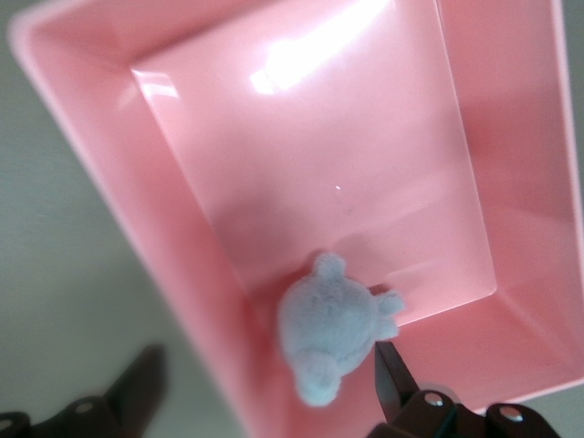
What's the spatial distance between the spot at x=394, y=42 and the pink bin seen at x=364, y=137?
Approximately 6.9 cm
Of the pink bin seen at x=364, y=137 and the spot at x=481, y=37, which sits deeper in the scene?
The pink bin seen at x=364, y=137
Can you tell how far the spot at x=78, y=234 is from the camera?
Approximately 29.6 cm
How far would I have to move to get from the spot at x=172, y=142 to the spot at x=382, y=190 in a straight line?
Approximately 17.1 cm
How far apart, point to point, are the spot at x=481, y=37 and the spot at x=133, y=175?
Approximately 22.9 cm
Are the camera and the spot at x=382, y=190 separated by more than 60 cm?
Nope
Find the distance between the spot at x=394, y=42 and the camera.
Approximately 25.1 cm
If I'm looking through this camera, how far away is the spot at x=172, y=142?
Approximately 27.2 cm
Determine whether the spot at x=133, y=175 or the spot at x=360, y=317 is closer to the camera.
The spot at x=133, y=175
